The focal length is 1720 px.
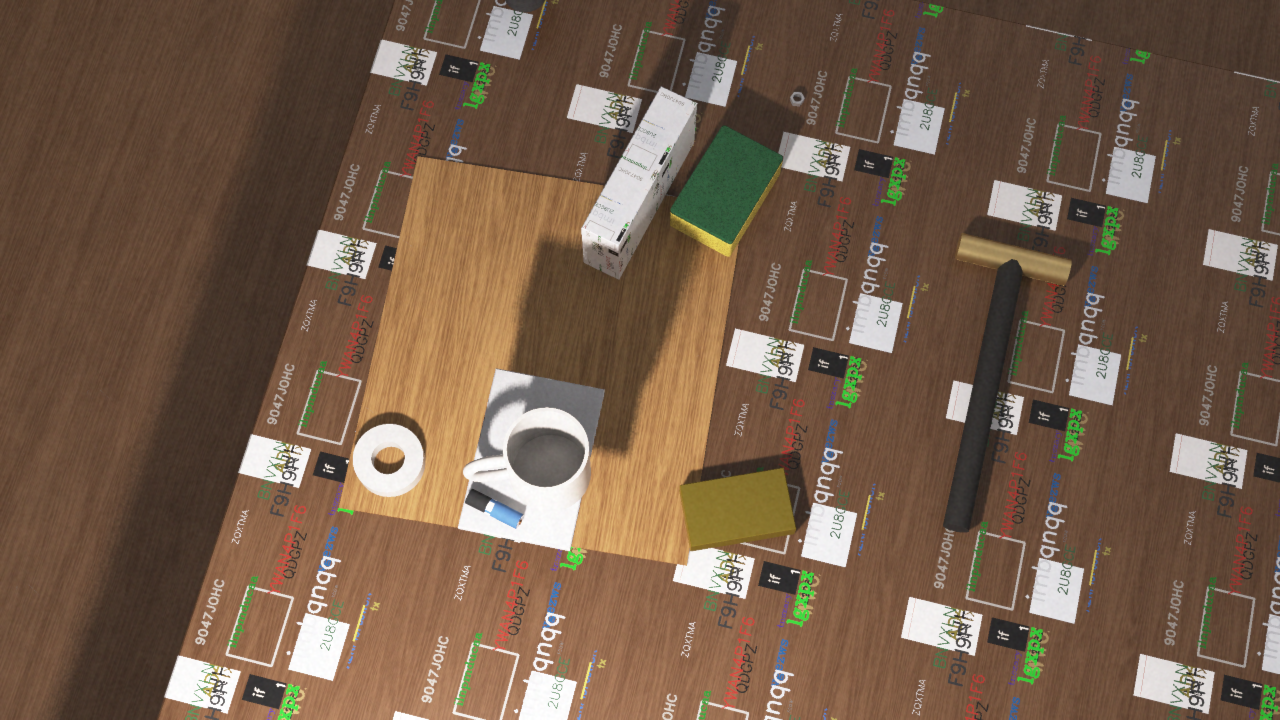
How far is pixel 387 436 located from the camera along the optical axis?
164.0cm

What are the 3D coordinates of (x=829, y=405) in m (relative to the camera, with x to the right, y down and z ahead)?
(0.184, 0.044, 1.674)

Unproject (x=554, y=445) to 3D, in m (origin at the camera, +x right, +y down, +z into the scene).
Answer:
(-0.074, 0.074, 1.498)

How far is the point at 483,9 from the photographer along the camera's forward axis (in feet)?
5.91

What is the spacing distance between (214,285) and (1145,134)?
127.5 centimetres

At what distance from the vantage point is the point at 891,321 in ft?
5.58

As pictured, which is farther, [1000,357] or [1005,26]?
[1005,26]

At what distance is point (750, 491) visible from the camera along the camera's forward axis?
1.62m

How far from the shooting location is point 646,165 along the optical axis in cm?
164.6

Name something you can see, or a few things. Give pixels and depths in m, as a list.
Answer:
- mug (540, 460): 1.494 m

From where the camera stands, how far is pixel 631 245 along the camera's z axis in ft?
5.53

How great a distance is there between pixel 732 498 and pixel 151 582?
3.228ft

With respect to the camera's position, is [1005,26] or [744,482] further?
[1005,26]

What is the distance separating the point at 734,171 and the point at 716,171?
1.8 cm

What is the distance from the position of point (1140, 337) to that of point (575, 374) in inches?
21.93

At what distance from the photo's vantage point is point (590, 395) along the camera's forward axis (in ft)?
4.97

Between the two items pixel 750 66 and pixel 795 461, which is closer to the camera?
pixel 795 461

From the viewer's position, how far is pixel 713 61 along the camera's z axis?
178.5 centimetres
